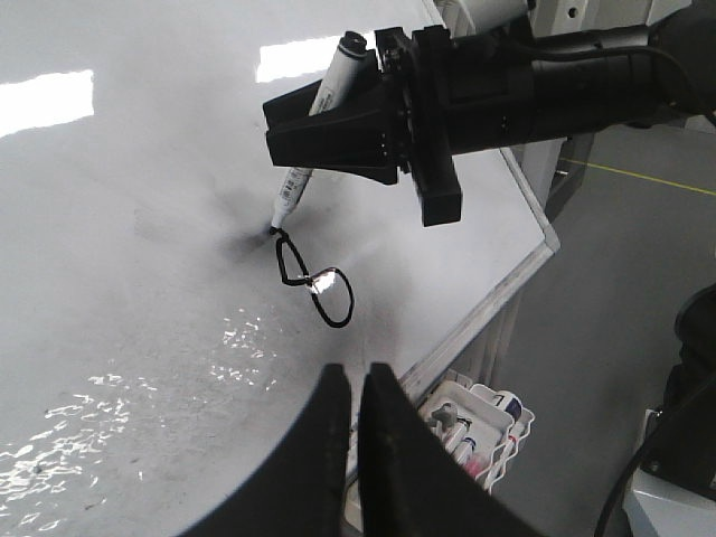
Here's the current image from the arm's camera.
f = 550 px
In this photo, of the surface at 154,54 and the surface at 539,225, the one closer to the camera is the surface at 154,54.
The surface at 145,356 appears at a camera distance of 27.6 cm.
The surface at 669,64 is at a depth of 26.4 cm.
The camera sees the surface at 384,47 at a depth of 29.9 cm.
The camera is separated from the surface at 79,96 by 29.5 cm.
As far as I can tell, the surface at 1,41 is 27.5 cm from the camera.
